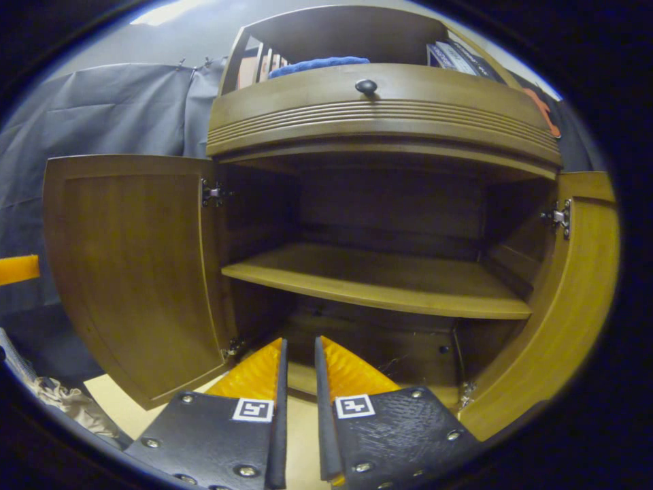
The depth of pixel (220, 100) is 29 cm.
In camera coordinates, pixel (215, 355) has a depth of 37 cm.
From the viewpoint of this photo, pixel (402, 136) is 21 cm away.
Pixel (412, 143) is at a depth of 21 cm.
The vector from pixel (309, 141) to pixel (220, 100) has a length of 23 cm.
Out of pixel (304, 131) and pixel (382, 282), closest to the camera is pixel (304, 131).
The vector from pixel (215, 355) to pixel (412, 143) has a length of 55 cm.
